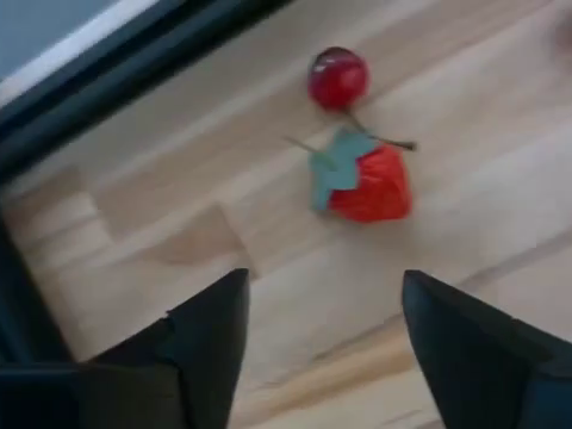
<question>To point the jaws dead-on at the small red berry seen at [340, 76], how much should they move horizontally and vertically in the gripper's own frame?</question>
<answer>right: 0.8 cm, then up: 5.6 cm</answer>
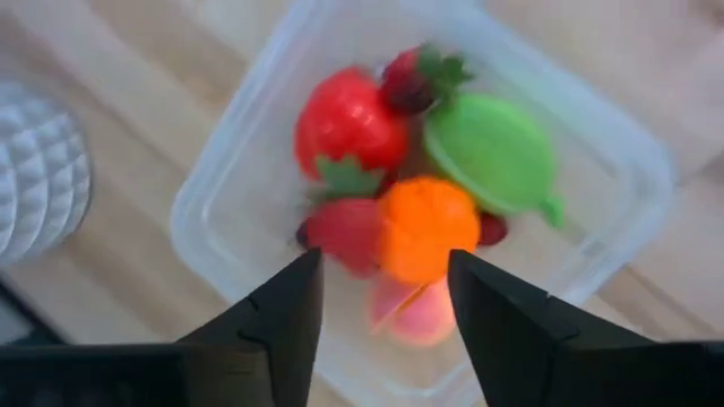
<question>To point the jaws dead-on at the small strawberry seen at [423, 77], how much should they move horizontally and vertically in the gripper's own frame?</question>
<answer>right: 1.7 cm, then up: 5.0 cm</answer>
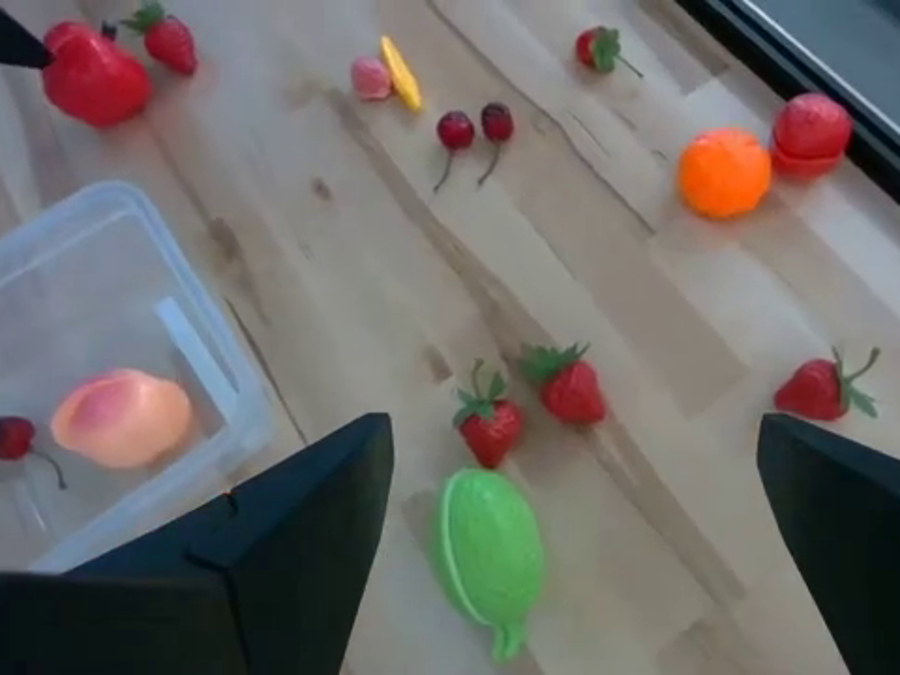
<question>To point the jaws dead-on at the lime-green oval fruit seen at [490, 555], how much should they move horizontally and vertically in the gripper's own frame?</question>
<answer>left: 3.0 cm, then down: 12.8 cm</answer>
